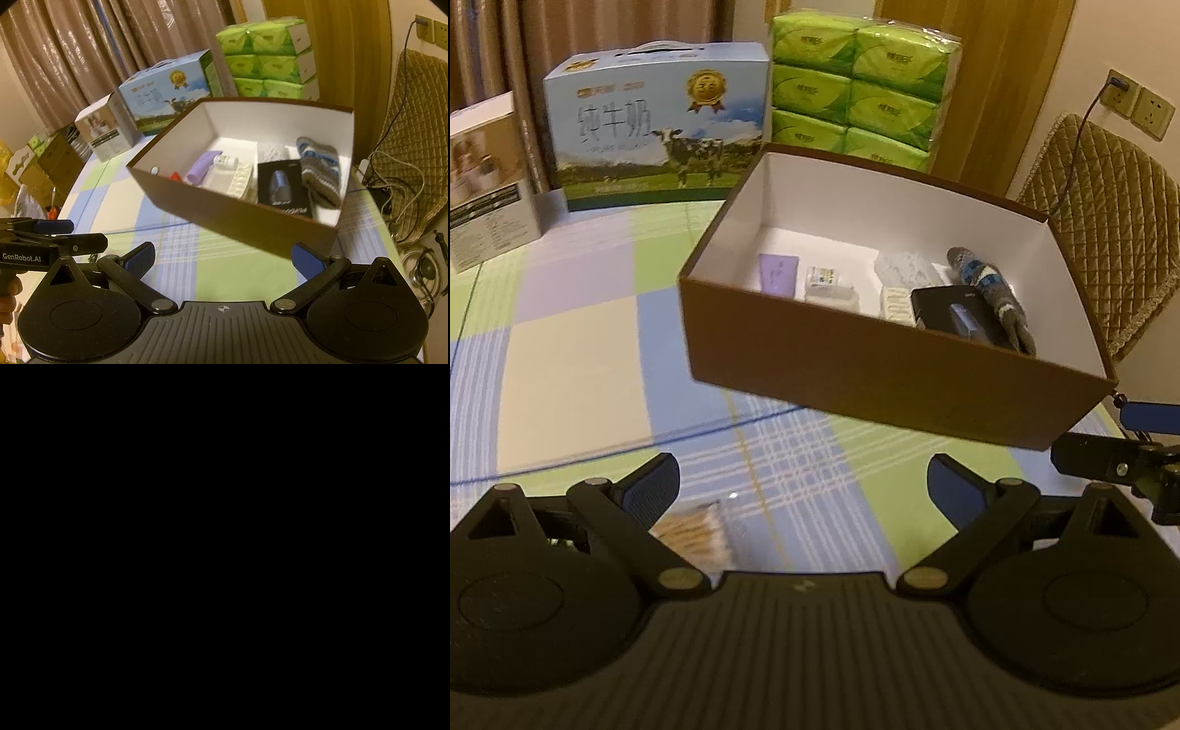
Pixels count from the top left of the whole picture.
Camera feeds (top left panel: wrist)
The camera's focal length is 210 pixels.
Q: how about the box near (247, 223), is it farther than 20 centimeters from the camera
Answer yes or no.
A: Yes
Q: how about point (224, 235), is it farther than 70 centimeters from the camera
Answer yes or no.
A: No
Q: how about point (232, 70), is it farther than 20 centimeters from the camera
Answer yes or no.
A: Yes
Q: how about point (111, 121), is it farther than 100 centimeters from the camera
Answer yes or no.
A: No
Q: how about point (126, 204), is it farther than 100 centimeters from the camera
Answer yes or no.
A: No
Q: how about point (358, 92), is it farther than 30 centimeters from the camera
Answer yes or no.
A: Yes
